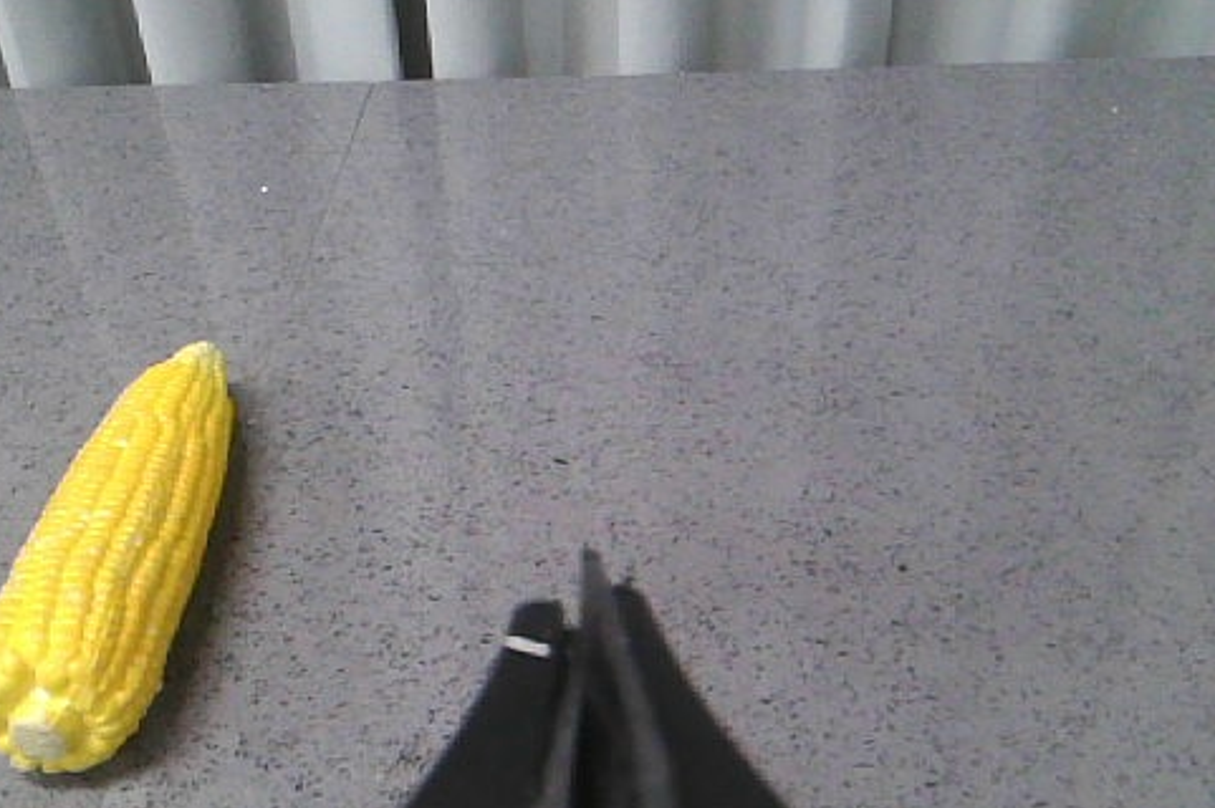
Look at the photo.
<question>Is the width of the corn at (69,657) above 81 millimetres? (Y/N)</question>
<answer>N.</answer>
